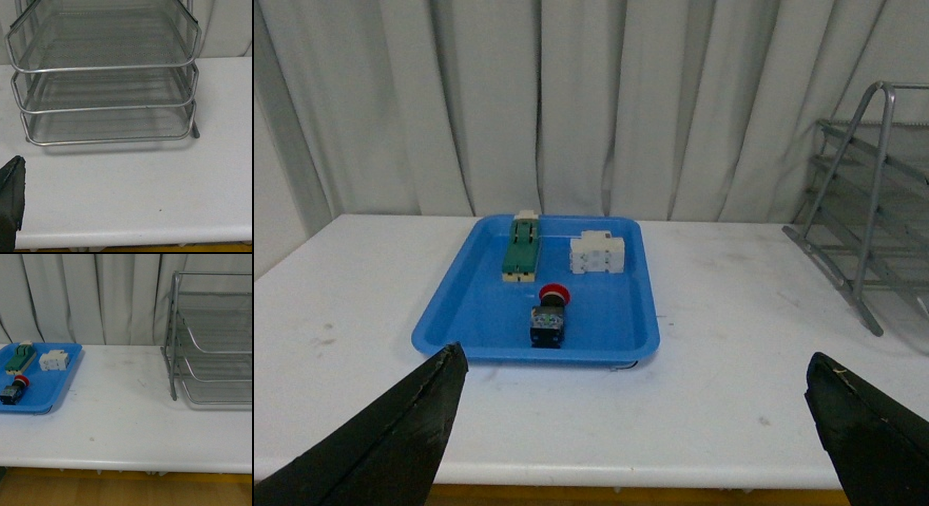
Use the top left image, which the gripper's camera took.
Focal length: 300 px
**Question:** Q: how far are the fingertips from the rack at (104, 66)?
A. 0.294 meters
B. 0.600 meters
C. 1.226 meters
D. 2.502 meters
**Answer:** A. 0.294 meters

